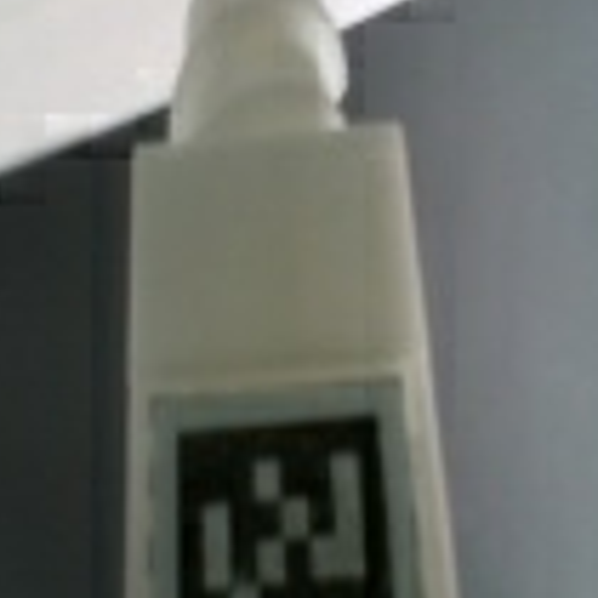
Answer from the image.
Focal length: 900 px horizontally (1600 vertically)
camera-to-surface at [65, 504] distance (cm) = 27.6
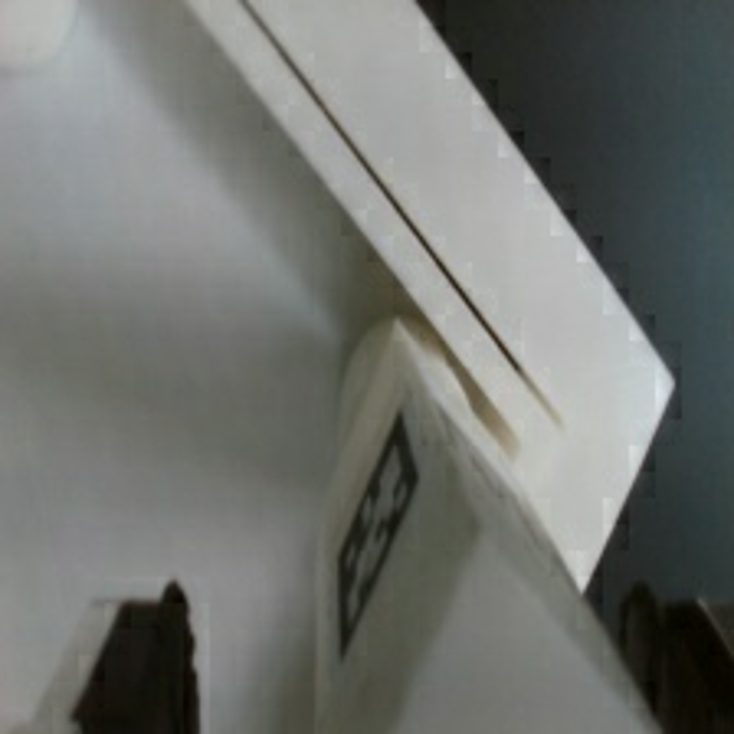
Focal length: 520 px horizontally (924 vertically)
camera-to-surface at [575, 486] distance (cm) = 12.5
